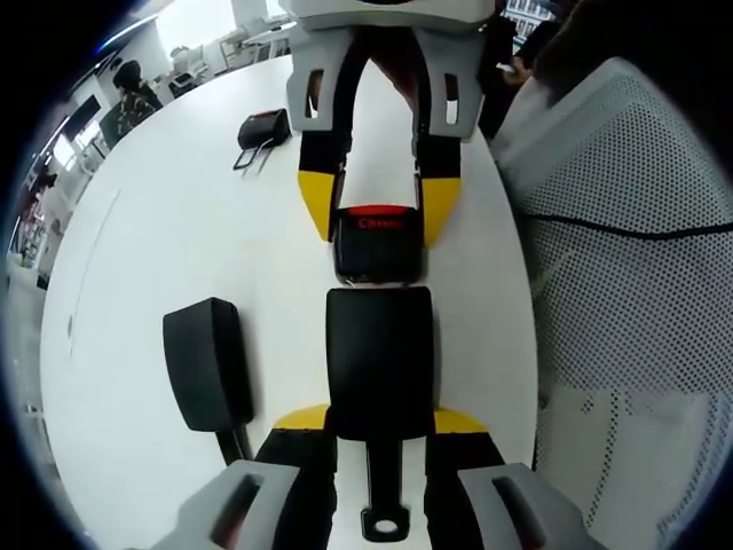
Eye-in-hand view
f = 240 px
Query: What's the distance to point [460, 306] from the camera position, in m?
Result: Approximately 0.142 meters.
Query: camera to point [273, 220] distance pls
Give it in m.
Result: Looks like 0.161 meters.
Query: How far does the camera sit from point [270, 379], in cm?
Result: Maybe 12.7 centimeters.
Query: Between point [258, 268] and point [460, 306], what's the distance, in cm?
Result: The distance is about 13.3 centimeters.
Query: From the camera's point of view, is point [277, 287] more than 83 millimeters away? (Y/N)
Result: Y.
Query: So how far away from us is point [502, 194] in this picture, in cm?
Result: The camera is 17.2 centimeters from point [502, 194].
